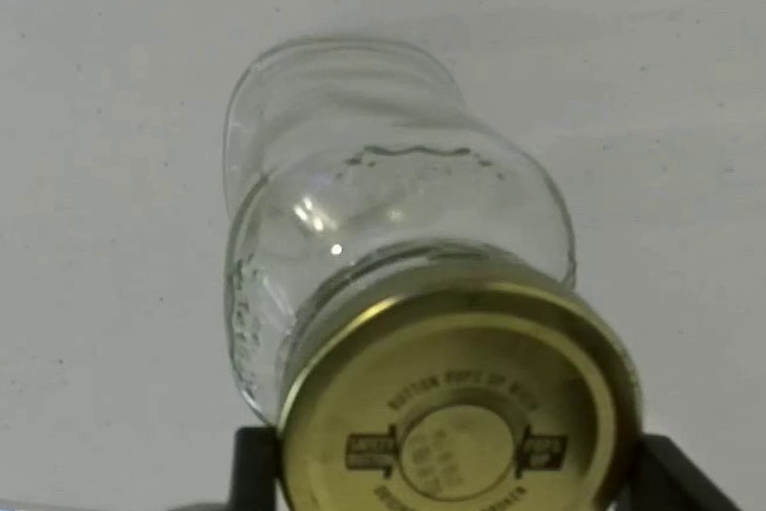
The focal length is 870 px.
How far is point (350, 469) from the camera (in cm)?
16.0
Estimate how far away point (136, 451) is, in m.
0.382
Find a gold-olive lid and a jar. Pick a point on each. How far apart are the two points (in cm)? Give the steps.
Gold-olive lid: at (460, 420), depth ≈ 15.8 cm
Jar: at (434, 370), depth ≈ 15.5 cm
Difference across the image ≈ 1.0 cm
Depth difference = 15.8 - 15.5 = 0.3 cm
Straight-line distance = √(difference across the image² + depth difference²) = √(1.0² + 0.3²) = 1.0 cm
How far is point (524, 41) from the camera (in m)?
0.304
